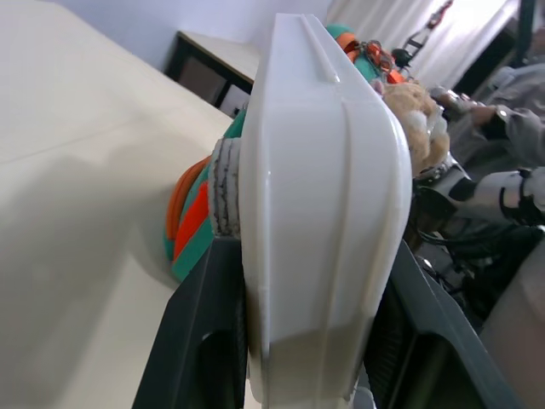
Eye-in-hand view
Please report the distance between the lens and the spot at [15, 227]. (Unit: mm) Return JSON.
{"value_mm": 232}
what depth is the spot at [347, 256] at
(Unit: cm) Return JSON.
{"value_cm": 5.6}
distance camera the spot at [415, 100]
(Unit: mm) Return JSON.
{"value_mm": 243}
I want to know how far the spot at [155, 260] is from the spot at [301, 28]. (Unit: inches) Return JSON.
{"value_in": 8.9}
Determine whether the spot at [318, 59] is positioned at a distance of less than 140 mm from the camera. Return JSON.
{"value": true}
